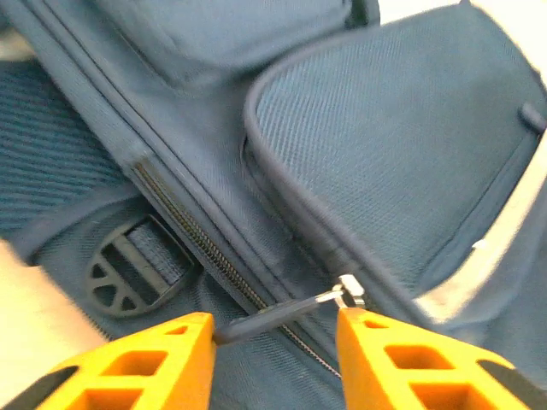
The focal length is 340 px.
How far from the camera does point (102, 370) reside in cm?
6.4

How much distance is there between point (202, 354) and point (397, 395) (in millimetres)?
46

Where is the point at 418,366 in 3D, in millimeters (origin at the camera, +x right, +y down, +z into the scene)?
(33, 36, 74)

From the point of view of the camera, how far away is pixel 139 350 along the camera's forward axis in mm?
72

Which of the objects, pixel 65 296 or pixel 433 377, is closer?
pixel 433 377

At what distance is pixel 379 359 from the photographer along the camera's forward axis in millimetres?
65

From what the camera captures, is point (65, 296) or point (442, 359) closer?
point (442, 359)

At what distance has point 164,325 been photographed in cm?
8.2

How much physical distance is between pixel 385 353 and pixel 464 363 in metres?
0.014

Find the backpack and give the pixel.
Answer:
[402,145]

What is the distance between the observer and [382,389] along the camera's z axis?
58 millimetres

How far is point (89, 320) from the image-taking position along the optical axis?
0.137 m

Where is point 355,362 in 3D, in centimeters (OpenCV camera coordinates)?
(1.9, 3.6, 7.5)

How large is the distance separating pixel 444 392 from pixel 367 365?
14mm

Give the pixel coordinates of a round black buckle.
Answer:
(129, 273)

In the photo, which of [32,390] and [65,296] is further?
[65,296]

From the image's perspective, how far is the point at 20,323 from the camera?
0.426 feet

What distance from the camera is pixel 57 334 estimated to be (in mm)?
134
